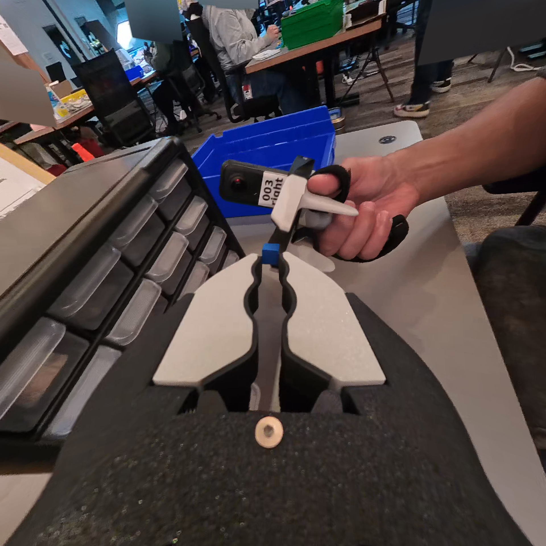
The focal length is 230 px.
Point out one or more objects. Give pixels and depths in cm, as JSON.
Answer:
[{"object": "blue cube", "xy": [270, 254], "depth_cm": 13.7}]

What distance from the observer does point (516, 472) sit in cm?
17.4

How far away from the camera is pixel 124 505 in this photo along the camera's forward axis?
0.130 ft

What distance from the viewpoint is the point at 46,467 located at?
0.127 m

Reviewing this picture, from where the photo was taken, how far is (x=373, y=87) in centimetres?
249.8

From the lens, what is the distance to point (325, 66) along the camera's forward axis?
82.82 inches

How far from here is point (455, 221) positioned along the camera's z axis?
3.721 ft

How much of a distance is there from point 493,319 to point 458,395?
14.7cm

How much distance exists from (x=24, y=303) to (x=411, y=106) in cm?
251.1

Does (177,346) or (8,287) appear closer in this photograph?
(177,346)

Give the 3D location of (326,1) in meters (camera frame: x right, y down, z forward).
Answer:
(0.267, -1.368, 1.153)

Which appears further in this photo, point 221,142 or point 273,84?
point 273,84

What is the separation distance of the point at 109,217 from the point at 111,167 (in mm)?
88

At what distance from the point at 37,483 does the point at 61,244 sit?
1.076 ft

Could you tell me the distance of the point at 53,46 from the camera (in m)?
4.106

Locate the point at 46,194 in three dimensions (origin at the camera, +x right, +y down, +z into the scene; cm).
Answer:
(-22.7, -7.9, 22.9)

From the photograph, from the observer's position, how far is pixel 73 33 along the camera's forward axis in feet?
13.606
